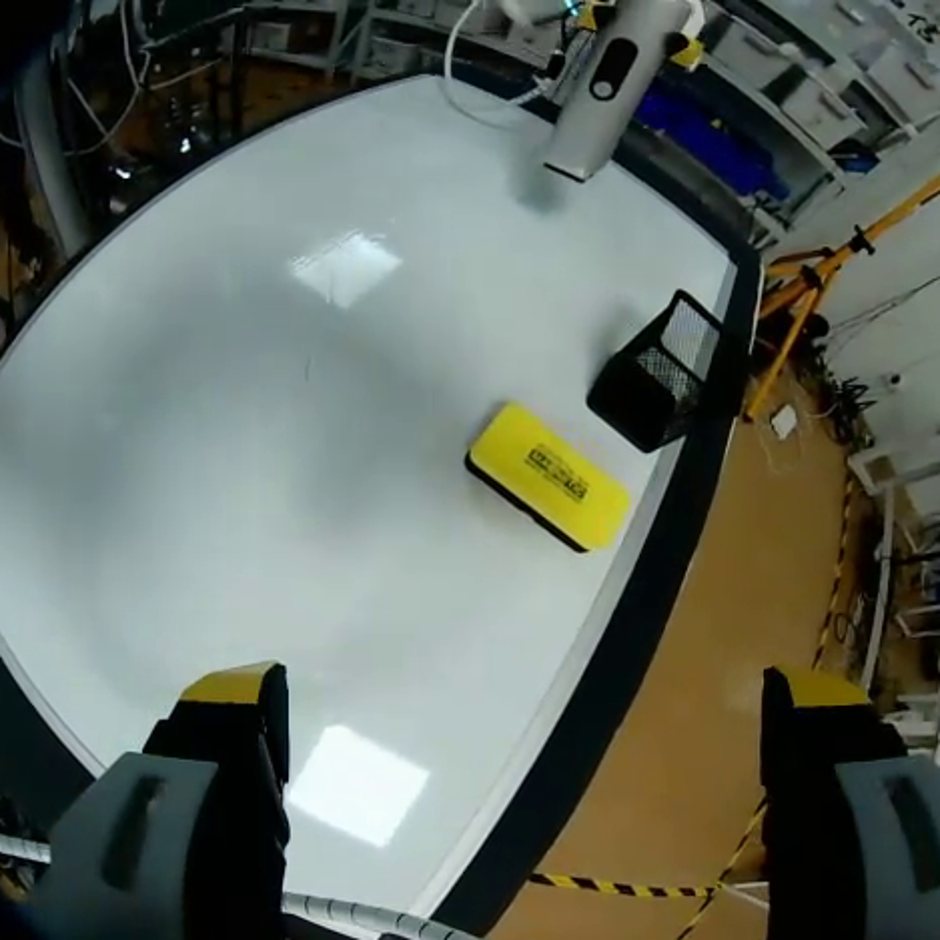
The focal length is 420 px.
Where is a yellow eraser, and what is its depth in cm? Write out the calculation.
Position in the image: (526, 461)
Opposite edges: (486, 430), (617, 530)
Apparent size = √((617 − 486)² + (530 − 430)²) = 165 px
True size ≈ 10.9 cm
Distance = focal length × true size / apparent size = 420 × 10.9 / 165 = 27.7 cm
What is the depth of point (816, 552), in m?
1.616
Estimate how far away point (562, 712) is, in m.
0.262
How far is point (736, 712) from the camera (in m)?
1.246
